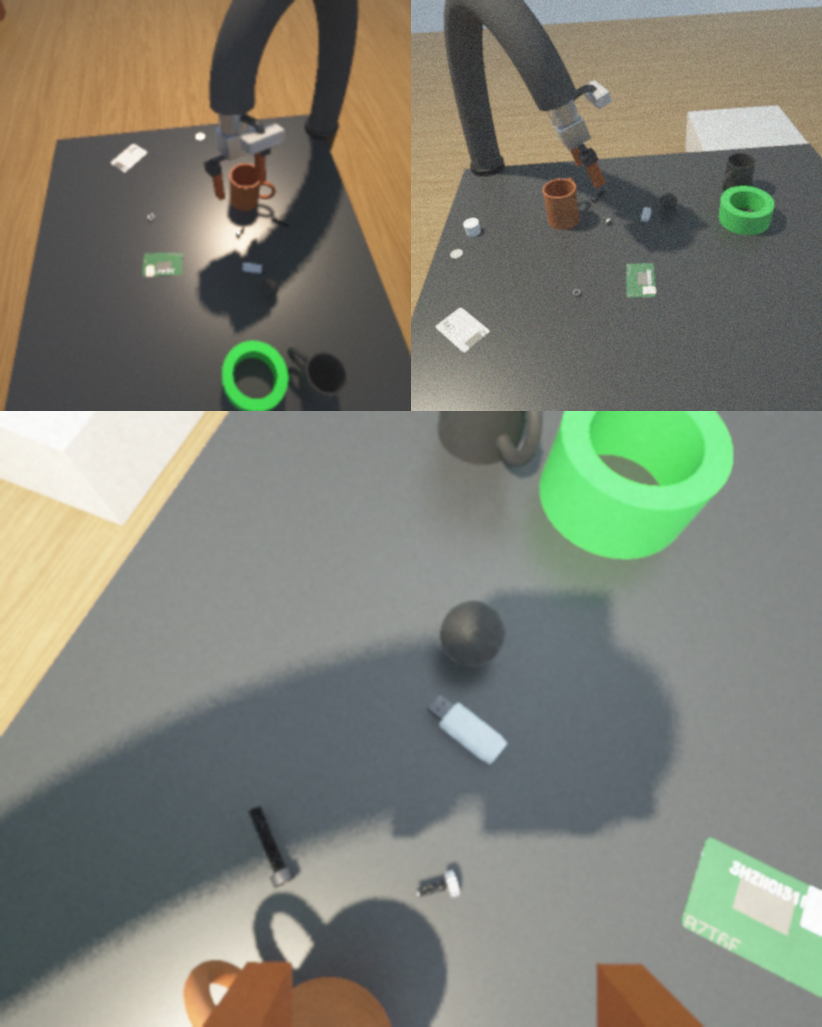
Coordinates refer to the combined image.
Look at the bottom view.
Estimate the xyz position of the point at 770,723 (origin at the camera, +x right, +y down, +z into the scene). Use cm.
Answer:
(22.9, 0.3, 30.1)

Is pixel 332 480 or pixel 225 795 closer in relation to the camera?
pixel 225 795

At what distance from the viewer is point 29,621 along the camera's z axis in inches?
47.07

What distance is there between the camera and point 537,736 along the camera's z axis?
0.959 feet

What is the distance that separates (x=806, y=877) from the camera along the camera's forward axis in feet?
0.898

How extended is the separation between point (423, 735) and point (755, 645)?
0.233 m

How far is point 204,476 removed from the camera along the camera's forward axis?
1.115 feet

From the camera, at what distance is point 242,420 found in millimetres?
356

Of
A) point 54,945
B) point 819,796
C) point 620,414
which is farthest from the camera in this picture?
point 620,414

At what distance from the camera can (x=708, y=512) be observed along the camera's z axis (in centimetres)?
34.8

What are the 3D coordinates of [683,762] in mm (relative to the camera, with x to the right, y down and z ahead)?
(168, 27, 291)

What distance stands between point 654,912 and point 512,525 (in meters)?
0.266

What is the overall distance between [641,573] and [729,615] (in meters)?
0.065

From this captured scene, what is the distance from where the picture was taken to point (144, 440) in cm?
124.9

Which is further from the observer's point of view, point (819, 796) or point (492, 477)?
point (492, 477)

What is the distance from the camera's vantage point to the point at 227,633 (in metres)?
0.305

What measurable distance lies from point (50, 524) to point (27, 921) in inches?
56.65
